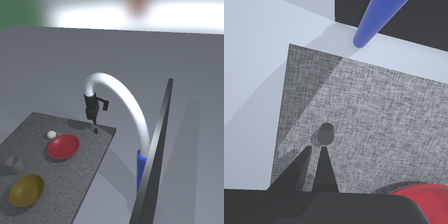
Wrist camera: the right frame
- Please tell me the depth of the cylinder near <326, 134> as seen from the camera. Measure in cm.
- approx. 18.9 cm
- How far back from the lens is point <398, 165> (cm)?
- approx. 23.6 cm
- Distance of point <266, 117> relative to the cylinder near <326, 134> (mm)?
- approx. 999 mm
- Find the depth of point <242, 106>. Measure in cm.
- approx. 103.4 cm
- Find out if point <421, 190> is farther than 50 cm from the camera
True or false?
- false
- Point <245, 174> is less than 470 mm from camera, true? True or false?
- false
